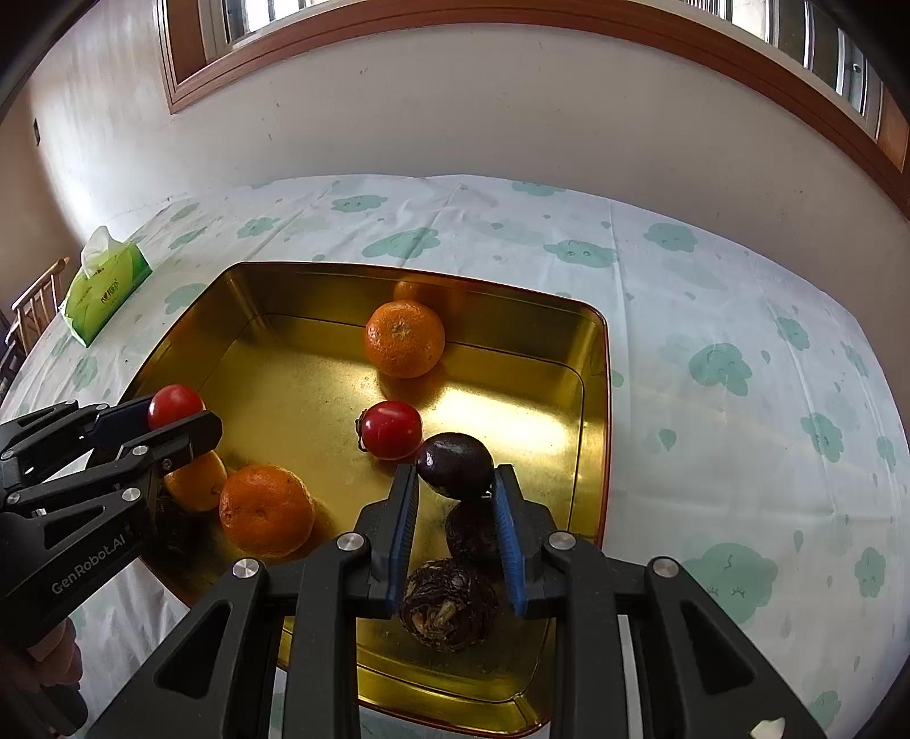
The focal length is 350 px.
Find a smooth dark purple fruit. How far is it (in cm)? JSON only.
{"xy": [453, 463], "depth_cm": 11.5}
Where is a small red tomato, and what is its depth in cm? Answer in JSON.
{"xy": [390, 430], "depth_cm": 15.1}
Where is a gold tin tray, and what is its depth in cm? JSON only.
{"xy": [270, 345], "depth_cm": 21.6}
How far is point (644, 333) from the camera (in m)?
0.21
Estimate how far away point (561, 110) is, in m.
0.35
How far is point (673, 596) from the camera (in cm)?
5.1
